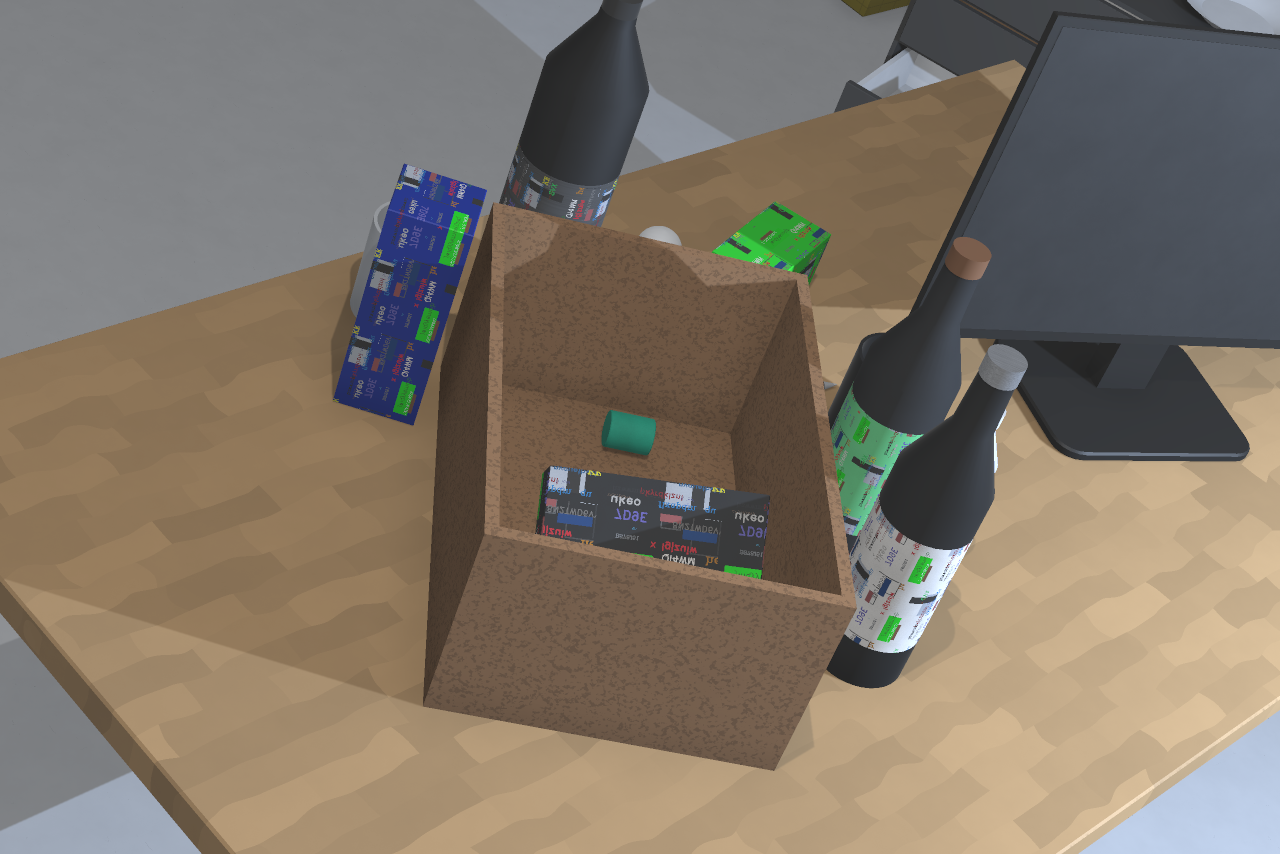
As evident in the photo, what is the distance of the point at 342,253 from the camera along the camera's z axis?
10.403ft

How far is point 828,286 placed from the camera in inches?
85.35

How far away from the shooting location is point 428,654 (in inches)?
64.48

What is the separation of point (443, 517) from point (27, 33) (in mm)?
1903

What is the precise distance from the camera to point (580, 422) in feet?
6.230

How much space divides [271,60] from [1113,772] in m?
2.100

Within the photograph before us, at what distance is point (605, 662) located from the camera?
159.1 cm

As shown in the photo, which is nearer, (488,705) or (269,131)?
(488,705)

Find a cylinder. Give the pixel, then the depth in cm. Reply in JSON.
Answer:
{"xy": [628, 432], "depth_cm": 186.7}

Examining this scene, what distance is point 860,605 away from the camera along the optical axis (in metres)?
1.723

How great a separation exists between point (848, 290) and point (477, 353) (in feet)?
1.849

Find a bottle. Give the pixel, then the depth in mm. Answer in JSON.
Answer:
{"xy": [924, 527], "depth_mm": 1662}

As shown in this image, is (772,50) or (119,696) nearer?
(119,696)

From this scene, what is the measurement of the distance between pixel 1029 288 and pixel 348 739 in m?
0.775

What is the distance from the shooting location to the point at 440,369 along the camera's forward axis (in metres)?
1.900

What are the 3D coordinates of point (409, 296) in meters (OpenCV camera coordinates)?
(-0.175, -0.099, 1.759)

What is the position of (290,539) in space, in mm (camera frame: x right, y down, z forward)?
(-257, 83, 1699)

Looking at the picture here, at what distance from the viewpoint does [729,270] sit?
1.838 metres

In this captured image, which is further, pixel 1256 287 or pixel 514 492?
pixel 1256 287
